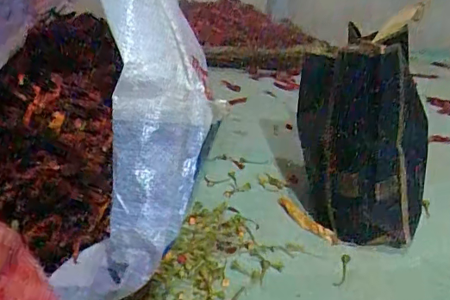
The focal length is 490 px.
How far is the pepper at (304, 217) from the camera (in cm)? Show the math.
Opposite edges: (278, 199), (337, 244)
True size ≈ 10.4 cm
Size in pixels = √((337 − 278)² + (244 − 199)²) = 74 px
Distance from the camera = focal length × true size / size in pixels = 490 × 10.4 / 74 = 68.9 cm
